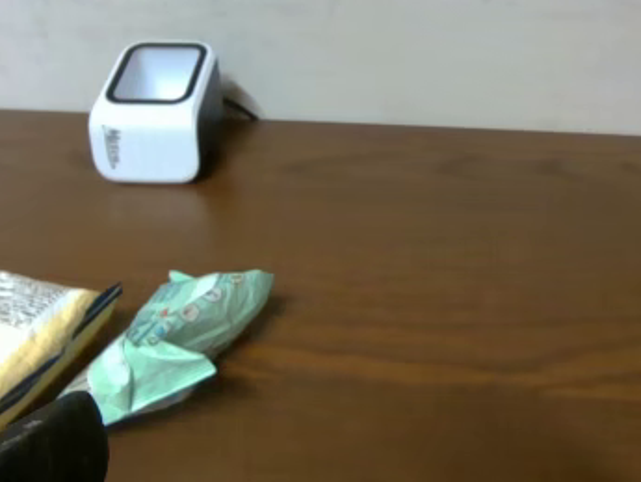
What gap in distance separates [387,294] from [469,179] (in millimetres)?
167

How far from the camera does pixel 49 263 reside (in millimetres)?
426

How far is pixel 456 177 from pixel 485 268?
0.13 metres

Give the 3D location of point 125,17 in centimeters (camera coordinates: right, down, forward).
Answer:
(-18.1, -21.0, 58.5)

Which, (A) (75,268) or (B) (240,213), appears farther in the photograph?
(B) (240,213)

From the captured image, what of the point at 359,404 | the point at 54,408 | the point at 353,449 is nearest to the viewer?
the point at 54,408

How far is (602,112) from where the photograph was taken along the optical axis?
0.54 meters

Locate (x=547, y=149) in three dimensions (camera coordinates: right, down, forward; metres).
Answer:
(0.208, -0.083, 0.528)

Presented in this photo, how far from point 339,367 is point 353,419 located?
0.04 m

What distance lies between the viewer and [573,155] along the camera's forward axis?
1.702 feet

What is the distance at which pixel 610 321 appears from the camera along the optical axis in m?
0.34

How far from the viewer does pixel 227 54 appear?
1.916ft

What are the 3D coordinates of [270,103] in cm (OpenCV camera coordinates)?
(-4.8, -13.6, 60.3)

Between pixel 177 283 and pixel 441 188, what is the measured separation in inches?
8.94

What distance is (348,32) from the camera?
54.8 centimetres

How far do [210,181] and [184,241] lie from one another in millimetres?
88

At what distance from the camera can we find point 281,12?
0.55 meters

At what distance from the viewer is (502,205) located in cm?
45.5

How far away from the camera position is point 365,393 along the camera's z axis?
31.1 cm

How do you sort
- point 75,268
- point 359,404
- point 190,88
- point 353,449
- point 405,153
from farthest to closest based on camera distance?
1. point 405,153
2. point 190,88
3. point 75,268
4. point 359,404
5. point 353,449

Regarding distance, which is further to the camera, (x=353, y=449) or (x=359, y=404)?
(x=359, y=404)

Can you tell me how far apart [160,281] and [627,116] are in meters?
0.44

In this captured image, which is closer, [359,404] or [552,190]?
[359,404]
